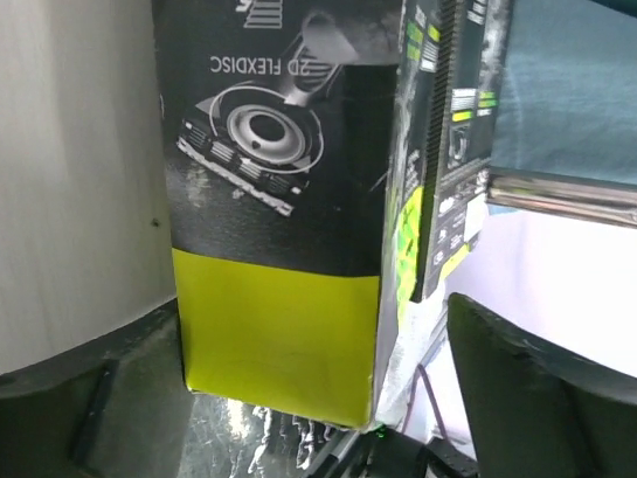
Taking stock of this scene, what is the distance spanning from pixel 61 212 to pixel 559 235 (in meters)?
0.644

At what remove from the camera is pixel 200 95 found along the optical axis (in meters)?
0.093

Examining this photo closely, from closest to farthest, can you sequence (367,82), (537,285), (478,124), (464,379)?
(367,82) < (464,379) < (478,124) < (537,285)

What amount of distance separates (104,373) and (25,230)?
47mm

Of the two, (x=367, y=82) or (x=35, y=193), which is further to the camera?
(x=35, y=193)

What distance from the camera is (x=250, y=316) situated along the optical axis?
106 mm

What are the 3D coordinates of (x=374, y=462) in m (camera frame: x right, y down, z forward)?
(0.065, 0.258, 0.520)

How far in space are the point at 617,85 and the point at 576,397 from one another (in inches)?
9.49

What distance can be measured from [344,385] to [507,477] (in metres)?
0.041

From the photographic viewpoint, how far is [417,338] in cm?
52.8

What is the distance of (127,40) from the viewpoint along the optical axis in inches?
4.71

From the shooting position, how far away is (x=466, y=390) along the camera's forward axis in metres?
0.127

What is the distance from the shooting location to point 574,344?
66.7 cm

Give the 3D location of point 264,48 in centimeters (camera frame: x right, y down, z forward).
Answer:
(-1.0, -3.6, 8.6)

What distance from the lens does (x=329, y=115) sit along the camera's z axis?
0.087 m

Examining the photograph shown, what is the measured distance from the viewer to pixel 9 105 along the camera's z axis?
0.100 meters

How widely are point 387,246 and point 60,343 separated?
0.089m

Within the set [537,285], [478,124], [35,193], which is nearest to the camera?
[35,193]

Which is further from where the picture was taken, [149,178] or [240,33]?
[149,178]

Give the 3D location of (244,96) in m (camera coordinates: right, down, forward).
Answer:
(-0.014, -0.028, 0.090)

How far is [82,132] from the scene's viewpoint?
0.114 metres

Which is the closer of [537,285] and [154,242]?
[154,242]

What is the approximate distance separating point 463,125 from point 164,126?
0.145 meters
